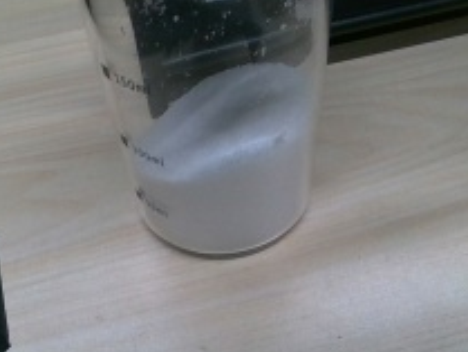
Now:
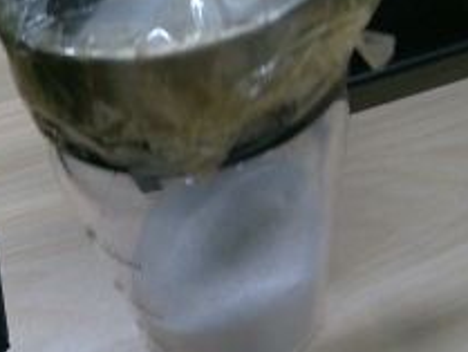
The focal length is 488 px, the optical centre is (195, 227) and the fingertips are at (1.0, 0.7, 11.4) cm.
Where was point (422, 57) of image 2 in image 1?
[411, 7]
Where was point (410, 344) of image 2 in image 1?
[385, 235]
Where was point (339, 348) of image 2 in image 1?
[319, 236]
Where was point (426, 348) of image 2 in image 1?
[399, 238]
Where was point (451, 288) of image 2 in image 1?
[425, 194]
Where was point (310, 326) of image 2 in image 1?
[294, 212]
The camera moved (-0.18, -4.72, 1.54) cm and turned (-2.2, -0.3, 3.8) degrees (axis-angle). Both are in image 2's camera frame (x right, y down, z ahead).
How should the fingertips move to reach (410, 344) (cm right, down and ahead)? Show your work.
Same point in image 1: (385, 235)
Lens distortion: small
Corrected for the turn = (385, 235) rotated by (2.2, 0.3, -3.8) degrees = (388, 204)
Disparity in y = 204 - 344 = -140 px
Pixels from centre = 204 - 227 = -23 px
Depth = (focal length · move down - pixels from centre · move ahead) / disparity = (488 · (-4.72) - (-23) · 1.54) / (-140) = (-2303.36 - (-35.42)) / (-140) = -2267.94 / (-140) = 16.2 cm
Right of the camera = (x - centre x) · depth / focal length = (410 - 195) · 16.2 / 488 = 7.1 cm
Down from the camera = (y - centre y) · depth / focal length = (344 - 227) · 16.2 / 488 = 3.9 cm
From the fingertips = (right, down, depth) - fingertips = (7.1, 3.9, 16.2) - (1.0, 0.7, 11.4) = (6.1, 3.2, 4.8) cm
Would closing now pinch that exact spot? no
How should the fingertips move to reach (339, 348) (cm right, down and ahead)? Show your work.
Same point in image 1: (319, 236)
Lens distortion: small
Corrected for the turn = (319, 236) rotated by (2.2, 0.3, -3.8) degrees = (321, 209)
Disparity in y = 209 - 348 = -139 px
Pixels from centre = 209 - 227 = -18 px
Depth = (focal length · move down - pixels from centre · move ahead) / disparity = (488 · (-4.72) - (-18) · 1.54) / (-139) = (-2303.36 - (-27.72)) / (-139) = -2275.64 / (-139) = 16.4 cm
Right of the camera = (x - centre x) · depth / focal length = (339 - 195) · 16.4 / 488 = 4.8 cm
Down from the camera = (y - centre y) · depth / focal length = (348 - 227) · 16.4 / 488 = 4.1 cm
From the fingertips = (right, down, depth) - fingertips = (4.8, 4.1, 16.4) - (1.0, 0.7, 11.4) = (3.8, 3.4, 5.0) cm
Would closing now pinch that exact spot? no
